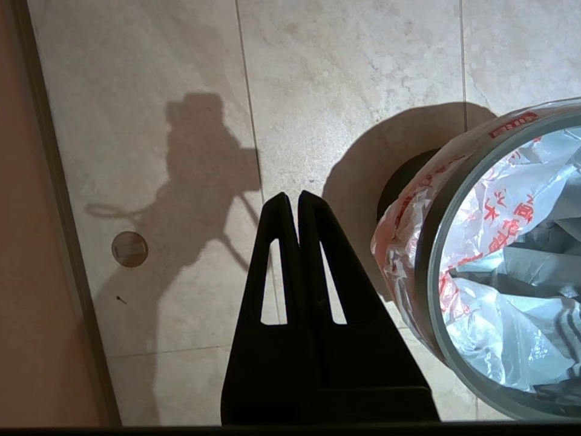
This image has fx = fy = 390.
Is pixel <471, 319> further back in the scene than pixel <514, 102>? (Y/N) N
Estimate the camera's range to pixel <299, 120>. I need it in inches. Looks like 24 inches.
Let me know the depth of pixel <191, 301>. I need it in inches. Its depth is about 25 inches.
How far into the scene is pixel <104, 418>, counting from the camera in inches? About 25 inches from the camera.
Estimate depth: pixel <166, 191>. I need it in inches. I'd estimate 24 inches.
